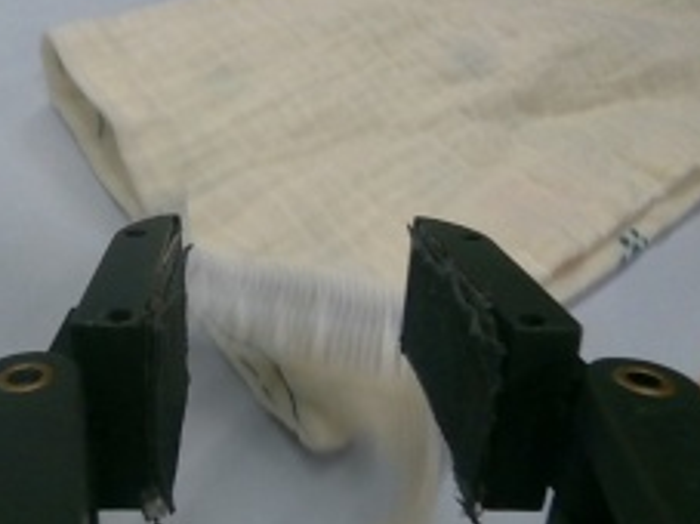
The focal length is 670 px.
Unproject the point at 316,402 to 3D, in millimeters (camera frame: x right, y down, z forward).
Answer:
(-8, 32, 150)

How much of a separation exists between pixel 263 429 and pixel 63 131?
0.356 feet

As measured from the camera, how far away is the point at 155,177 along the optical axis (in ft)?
0.590

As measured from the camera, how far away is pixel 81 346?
73 millimetres

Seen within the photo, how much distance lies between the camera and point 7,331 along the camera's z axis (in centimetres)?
14.4

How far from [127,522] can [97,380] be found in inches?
2.62

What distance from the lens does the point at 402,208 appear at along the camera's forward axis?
0.652 feet

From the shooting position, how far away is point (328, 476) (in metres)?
0.145

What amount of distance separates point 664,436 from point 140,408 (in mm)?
54

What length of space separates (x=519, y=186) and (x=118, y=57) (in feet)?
0.439

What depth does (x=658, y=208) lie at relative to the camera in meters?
0.239

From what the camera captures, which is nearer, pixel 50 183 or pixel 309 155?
pixel 50 183

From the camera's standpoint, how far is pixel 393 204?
0.198 metres

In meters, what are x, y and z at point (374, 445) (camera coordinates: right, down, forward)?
(0.005, 0.041, 0.152)

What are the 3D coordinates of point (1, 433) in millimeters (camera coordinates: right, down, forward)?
(-33, 16, 60)

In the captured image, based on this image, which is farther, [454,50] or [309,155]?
[454,50]

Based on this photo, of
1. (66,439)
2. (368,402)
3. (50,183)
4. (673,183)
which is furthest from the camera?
(673,183)

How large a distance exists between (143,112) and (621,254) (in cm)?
15.1

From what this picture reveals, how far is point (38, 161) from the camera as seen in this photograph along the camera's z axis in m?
0.179

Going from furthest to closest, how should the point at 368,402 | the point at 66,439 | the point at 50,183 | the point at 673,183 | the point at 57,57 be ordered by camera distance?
the point at 673,183 > the point at 57,57 > the point at 50,183 > the point at 368,402 > the point at 66,439

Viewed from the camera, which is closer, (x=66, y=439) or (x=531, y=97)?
(x=66, y=439)

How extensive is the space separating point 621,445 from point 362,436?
0.092 m

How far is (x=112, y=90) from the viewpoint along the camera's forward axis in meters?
0.199
